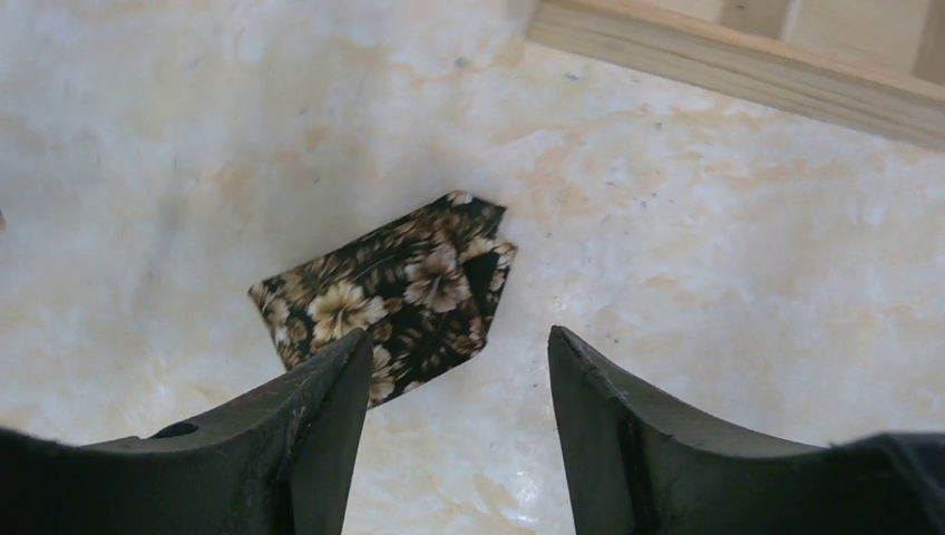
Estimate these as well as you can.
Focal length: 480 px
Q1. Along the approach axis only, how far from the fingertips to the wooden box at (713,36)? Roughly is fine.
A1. Around 13 centimeters

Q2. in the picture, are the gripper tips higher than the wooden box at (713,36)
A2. No

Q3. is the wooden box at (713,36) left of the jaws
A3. No

